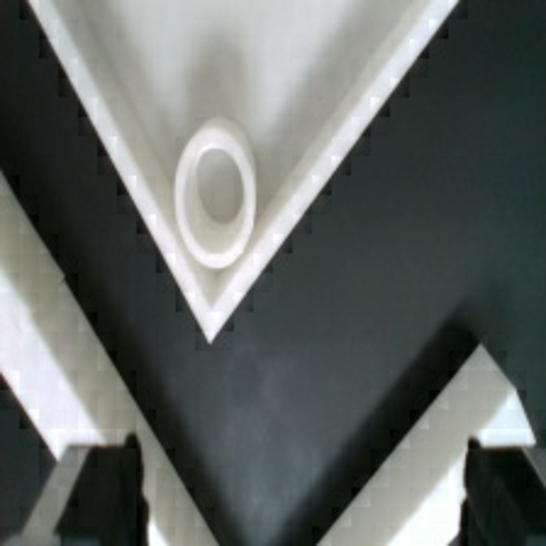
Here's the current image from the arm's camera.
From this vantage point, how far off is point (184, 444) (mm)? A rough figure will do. Approx. 203 mm.
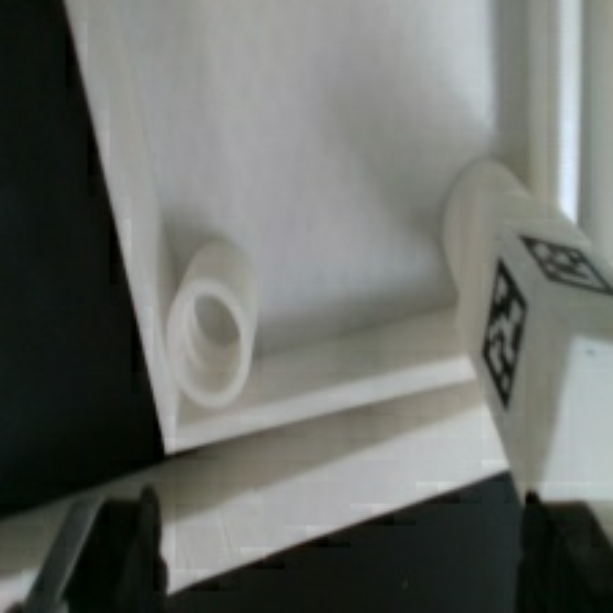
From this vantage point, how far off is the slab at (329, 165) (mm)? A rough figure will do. Approx. 179 mm.
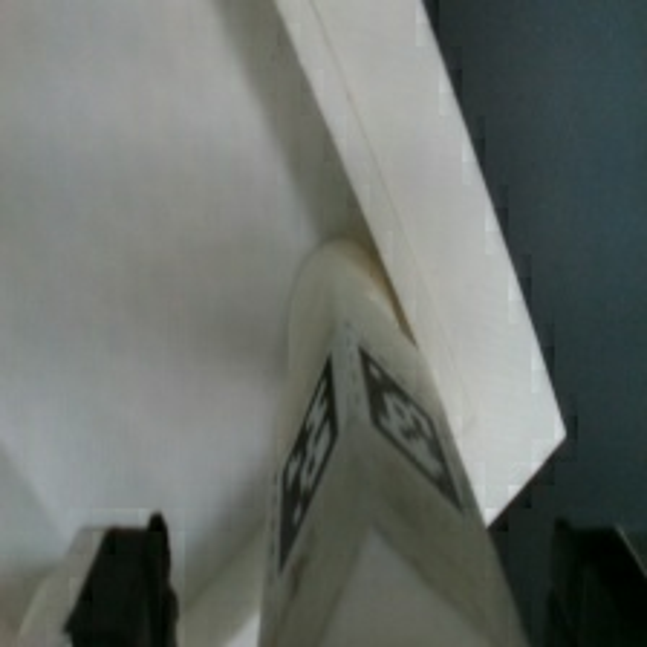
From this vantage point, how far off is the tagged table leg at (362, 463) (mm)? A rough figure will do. Approx. 65 mm.
